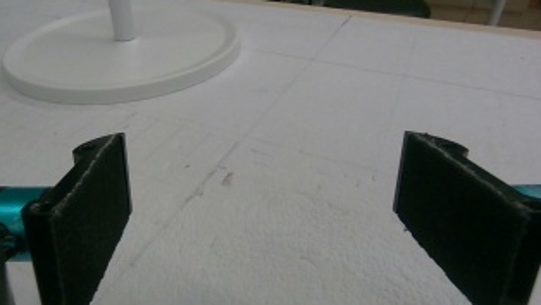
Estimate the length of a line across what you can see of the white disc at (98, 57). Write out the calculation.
Actual span ≈ 19.3 cm
Endpoints: (3, 61), (238, 52)
Span in the image = √((238 − 3)² + (61 − 52)²) = 235 px
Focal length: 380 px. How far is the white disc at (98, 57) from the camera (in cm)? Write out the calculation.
Distance from the camera = focal length × actual span ÷ span in the image = 380 × 19.3 ÷ 235 = 31.2 cm
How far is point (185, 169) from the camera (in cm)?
20.4
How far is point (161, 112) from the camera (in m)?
0.255
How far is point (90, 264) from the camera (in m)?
0.076
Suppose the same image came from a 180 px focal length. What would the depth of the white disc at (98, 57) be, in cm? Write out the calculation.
Distance from the camera = focal length × actual span ÷ span in the image = 180 × 19.3 ÷ 235 = 14.8 cm
